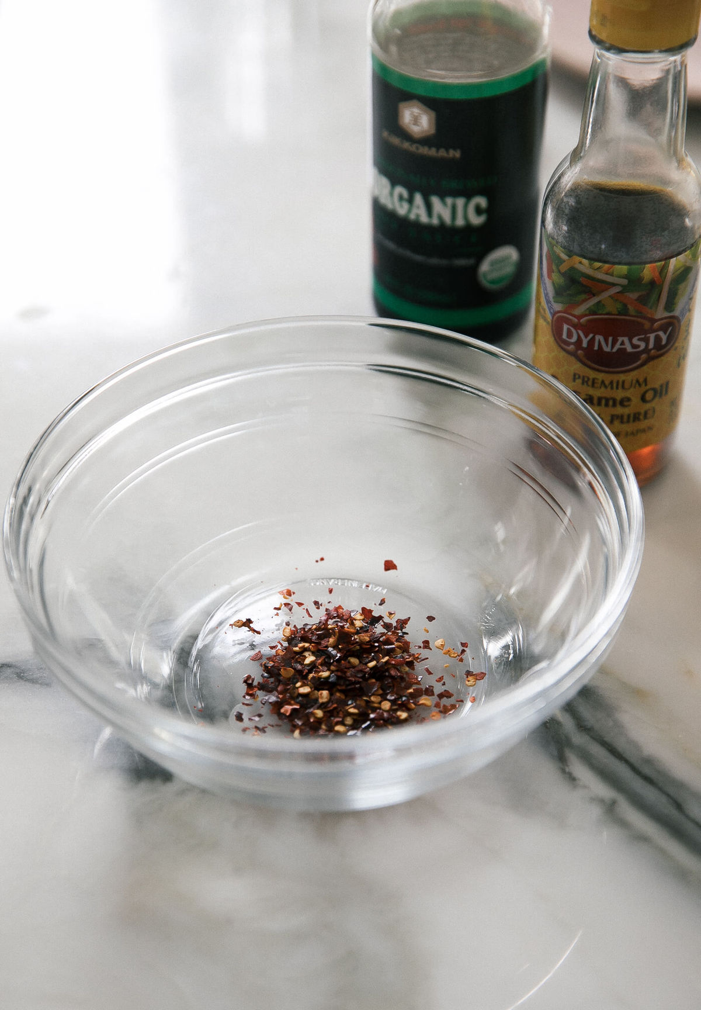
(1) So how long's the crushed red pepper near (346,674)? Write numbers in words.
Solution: Three inches.
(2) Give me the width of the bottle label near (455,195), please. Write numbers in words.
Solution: Two inches.
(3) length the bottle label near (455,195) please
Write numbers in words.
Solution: Three inches.
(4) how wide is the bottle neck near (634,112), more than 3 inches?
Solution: No.
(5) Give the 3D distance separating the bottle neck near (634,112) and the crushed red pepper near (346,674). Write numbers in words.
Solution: Seven inches.
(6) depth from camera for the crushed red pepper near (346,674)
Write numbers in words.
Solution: Twenty inches.
